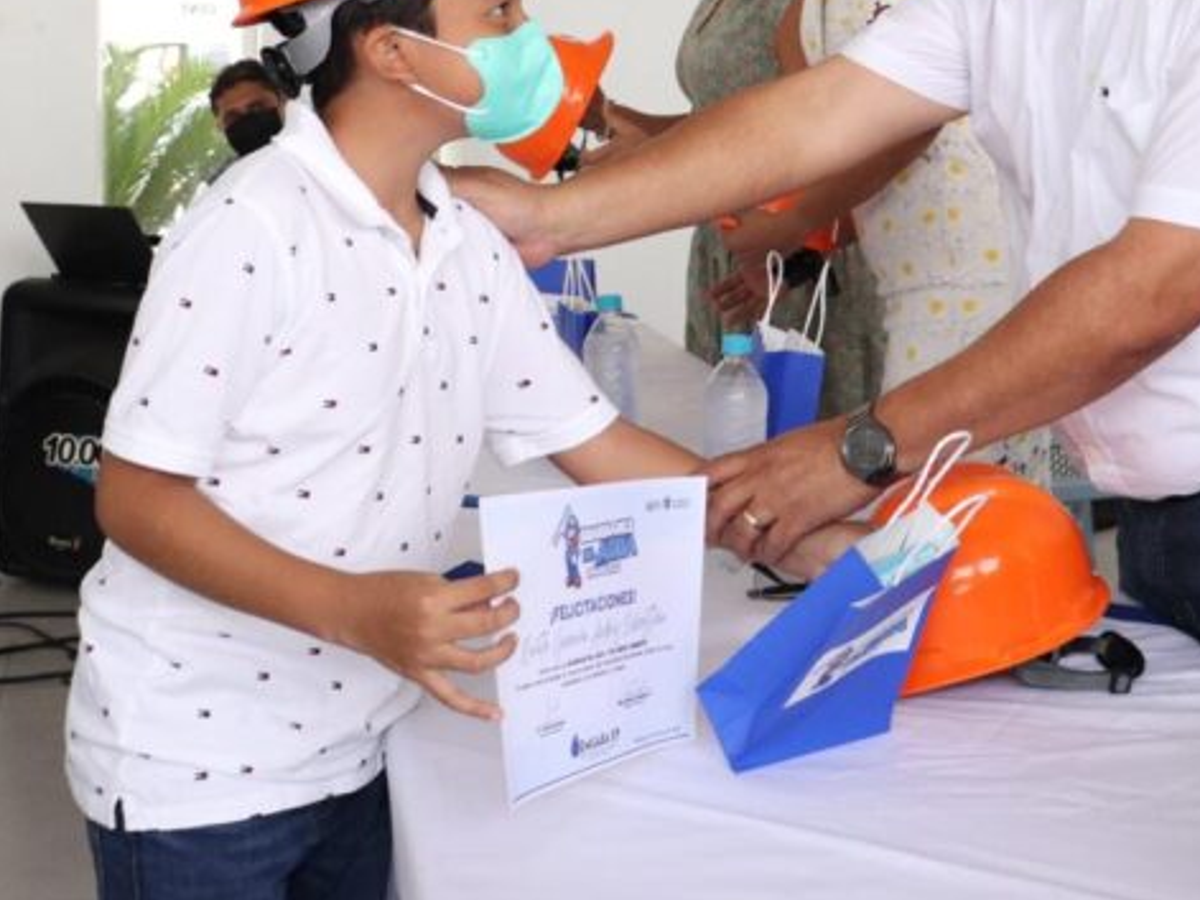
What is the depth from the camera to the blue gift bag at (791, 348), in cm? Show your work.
Edge pixels: (783, 260), (775, 437)
Physical span parallel to the image plane ≈ 21.6 cm
Span in the image = √((783 − 775)² + (437 − 260)²) = 177 px
Focal length ≈ 2030 px
Distance = focal length × physical span / span in the image = 2030 × 21.6 / 177 = 247.7 cm
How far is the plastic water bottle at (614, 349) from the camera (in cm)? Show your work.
Edge pixels: (616, 293), (616, 408)
Physical span parallel to the image plane ≈ 16.1 cm
Span in the image = 408 − 293 = 115 px
Distance = focal length × physical span / span in the image = 2030 × 16.1 / 115 = 284.2 cm
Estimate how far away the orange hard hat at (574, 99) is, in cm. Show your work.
Edge pixels: (607, 31), (536, 179)
Physical span parallel to the image plane ≈ 20.3 cm
Span in the image = √((607 − 536)² + (179 − 31)²) = 164 px
Distance = focal length × physical span / span in the image = 2030 × 20.3 / 164 = 251.3 cm
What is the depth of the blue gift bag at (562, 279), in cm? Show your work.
Edge pixels: (530, 276), (596, 276)
Physical span parallel to the image plane ≈ 12.1 cm
Span in the image = 596 − 530 = 66 px
Distance = focal length × physical span / span in the image = 2030 × 12.1 / 66 = 372.2 cm
